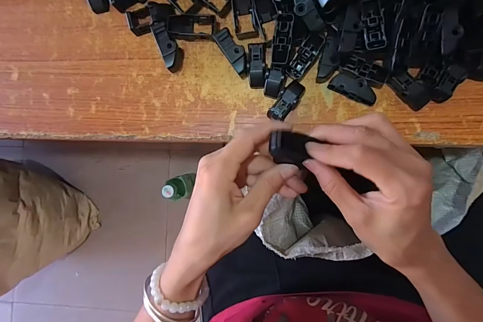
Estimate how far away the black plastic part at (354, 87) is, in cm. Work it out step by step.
Endpoints: (332, 77), (376, 98)
Real size: about 4.9 cm
Size in pixels = sqrt((376 - 332)^2 + (98 - 77)^2) = 49 px
Focal length: about 300 px
Depth = focal length * real size / size in pixels = 300 * 4.9 / 49 = 30.0 cm
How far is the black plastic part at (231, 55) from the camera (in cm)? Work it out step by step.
Endpoints: (215, 32), (246, 76)
Real size: about 5.6 cm
Size in pixels = sqrt((246 - 215)^2 + (76 - 32)^2) = 54 px
Depth = focal length * real size / size in pixels = 300 * 5.6 / 54 = 31.1 cm
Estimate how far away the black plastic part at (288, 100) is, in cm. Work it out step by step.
Endpoints: (298, 81), (270, 119)
Real size: about 4.8 cm
Size in pixels = sqrt((298 - 270)^2 + (119 - 81)^2) = 47 px
Depth = focal length * real size / size in pixels = 300 * 4.8 / 47 = 30.6 cm
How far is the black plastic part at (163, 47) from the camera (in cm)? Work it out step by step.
Endpoints: (156, 22), (176, 71)
Real size: about 5.6 cm
Size in pixels = sqrt((176 - 156)^2 + (71 - 22)^2) = 53 px
Depth = focal length * real size / size in pixels = 300 * 5.6 / 53 = 31.7 cm
